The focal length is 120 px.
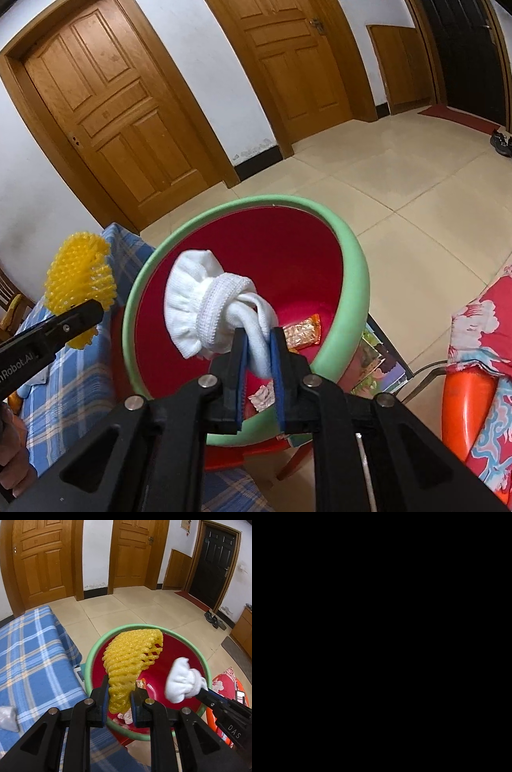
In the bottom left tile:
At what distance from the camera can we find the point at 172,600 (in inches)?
71.72

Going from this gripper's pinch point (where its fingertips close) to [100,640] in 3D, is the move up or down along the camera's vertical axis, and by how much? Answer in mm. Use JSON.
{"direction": "up", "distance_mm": 47}

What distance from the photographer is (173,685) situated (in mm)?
138

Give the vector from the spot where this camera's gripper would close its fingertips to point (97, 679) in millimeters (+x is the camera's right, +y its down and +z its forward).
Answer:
(-51, 28, 96)

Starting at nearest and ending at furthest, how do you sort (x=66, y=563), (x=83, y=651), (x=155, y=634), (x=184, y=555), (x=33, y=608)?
(x=155, y=634) → (x=83, y=651) → (x=66, y=563) → (x=33, y=608) → (x=184, y=555)

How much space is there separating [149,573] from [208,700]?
89.40 inches

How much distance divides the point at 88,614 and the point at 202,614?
1803 mm

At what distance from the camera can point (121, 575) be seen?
66.94 inches

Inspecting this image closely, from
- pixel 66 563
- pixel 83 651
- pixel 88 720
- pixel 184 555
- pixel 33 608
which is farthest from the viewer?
pixel 184 555

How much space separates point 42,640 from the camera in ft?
0.613

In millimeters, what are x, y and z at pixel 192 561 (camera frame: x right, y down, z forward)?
(1472, -1837, 1785)

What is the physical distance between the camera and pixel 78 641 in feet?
3.133

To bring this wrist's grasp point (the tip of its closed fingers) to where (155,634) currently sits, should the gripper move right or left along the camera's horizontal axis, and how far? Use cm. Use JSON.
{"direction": "right", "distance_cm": 3.5}

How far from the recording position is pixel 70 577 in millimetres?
1297

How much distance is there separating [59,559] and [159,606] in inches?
59.20

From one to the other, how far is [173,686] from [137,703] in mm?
82

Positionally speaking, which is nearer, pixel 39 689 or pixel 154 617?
pixel 39 689

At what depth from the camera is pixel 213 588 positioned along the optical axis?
5.874 ft

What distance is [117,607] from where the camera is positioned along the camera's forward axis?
1.403 metres

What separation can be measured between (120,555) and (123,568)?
239 millimetres

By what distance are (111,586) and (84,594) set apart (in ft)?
1.293

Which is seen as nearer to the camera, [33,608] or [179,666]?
[179,666]

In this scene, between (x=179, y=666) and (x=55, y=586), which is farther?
(x=55, y=586)

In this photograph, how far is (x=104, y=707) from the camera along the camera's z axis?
0.072 meters

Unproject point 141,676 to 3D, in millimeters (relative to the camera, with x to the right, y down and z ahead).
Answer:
(59, 112, 434)

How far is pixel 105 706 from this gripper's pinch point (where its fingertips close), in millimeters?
55

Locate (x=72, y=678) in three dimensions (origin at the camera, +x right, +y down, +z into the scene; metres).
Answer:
(-0.075, 0.045, 0.150)
